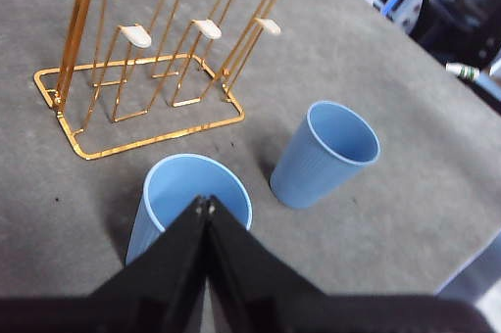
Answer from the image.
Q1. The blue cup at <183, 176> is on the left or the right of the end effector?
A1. Left.

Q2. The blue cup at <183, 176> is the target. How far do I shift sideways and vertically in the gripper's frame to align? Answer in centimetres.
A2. Left 1.8cm, down 9.8cm.

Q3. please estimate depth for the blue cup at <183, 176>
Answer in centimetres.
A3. 36.2cm.

